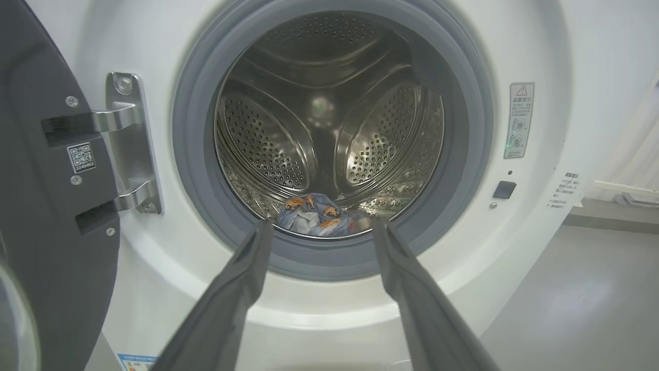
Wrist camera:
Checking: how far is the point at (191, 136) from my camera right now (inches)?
8.8 inches
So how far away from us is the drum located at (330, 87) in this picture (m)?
0.519 metres
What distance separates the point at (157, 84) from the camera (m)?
0.204 metres
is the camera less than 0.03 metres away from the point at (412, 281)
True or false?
false
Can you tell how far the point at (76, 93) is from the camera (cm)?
16.0 centimetres
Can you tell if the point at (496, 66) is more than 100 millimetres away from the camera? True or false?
true
